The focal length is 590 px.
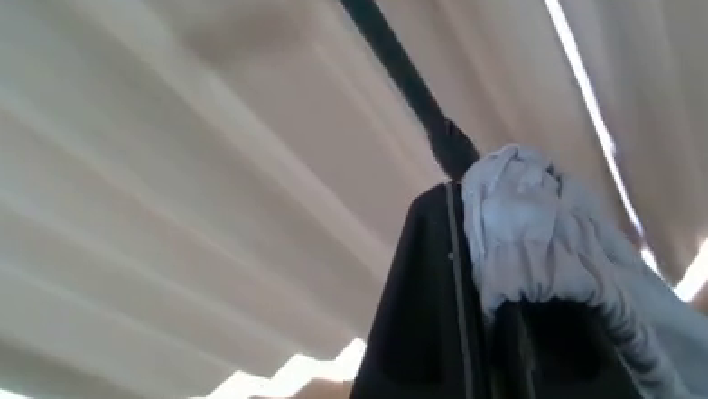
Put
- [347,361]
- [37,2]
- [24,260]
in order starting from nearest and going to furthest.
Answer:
[37,2] < [24,260] < [347,361]

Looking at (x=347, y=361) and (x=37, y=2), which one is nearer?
(x=37, y=2)

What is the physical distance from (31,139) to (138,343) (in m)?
0.669

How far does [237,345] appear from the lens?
147.0 centimetres

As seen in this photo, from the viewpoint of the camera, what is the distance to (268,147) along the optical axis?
940 millimetres

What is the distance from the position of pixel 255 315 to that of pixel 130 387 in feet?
1.715

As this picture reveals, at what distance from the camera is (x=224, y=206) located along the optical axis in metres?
1.054

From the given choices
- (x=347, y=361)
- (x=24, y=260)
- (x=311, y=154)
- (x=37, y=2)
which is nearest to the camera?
(x=37, y=2)

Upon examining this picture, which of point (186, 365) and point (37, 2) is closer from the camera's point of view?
point (37, 2)

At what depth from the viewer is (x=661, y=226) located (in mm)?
1107

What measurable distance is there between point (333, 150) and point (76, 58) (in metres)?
0.363

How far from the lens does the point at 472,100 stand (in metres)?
0.888

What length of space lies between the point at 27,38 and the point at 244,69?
0.859ft

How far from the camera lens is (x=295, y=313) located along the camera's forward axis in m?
1.348

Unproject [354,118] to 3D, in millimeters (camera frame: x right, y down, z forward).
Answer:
(6, -121, 901)

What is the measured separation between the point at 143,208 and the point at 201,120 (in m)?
0.235

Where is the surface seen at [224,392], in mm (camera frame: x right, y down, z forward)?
(-356, 544, 1706)

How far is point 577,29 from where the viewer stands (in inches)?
29.90

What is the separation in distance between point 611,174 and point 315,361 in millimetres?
903

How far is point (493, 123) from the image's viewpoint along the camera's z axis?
36.58 inches

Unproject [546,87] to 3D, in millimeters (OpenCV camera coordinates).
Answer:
(279, -162, 842)

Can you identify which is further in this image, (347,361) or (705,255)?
(347,361)

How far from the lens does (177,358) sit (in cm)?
151.3
